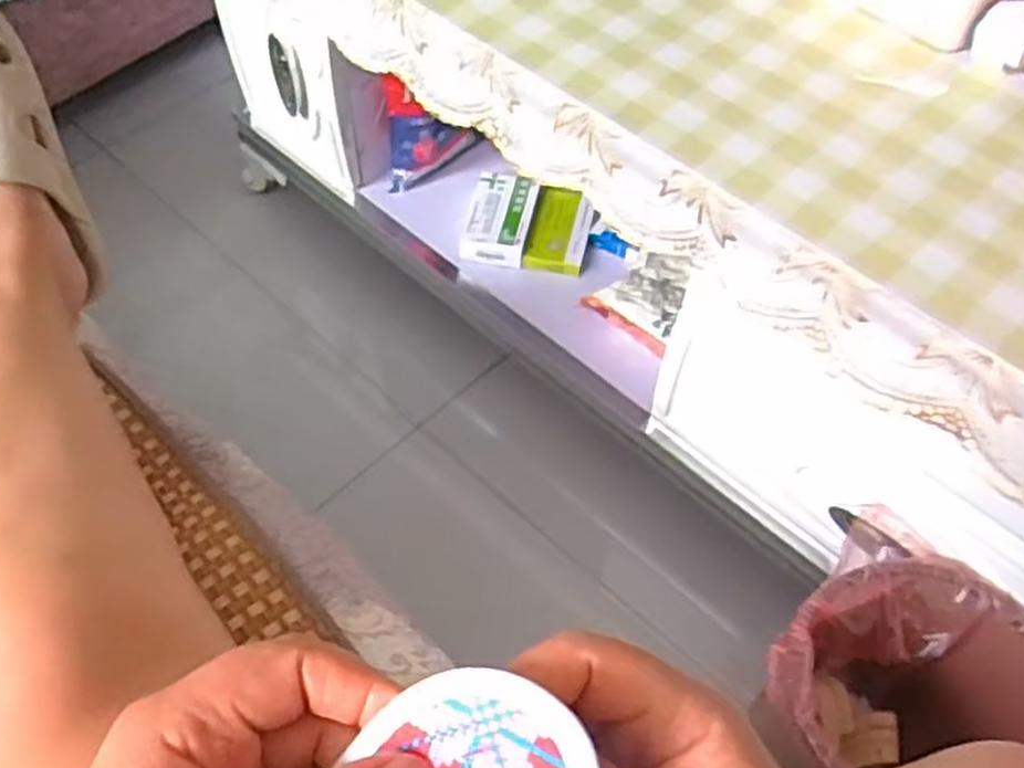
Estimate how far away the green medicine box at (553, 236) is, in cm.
112.6
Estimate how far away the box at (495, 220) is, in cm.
113.5
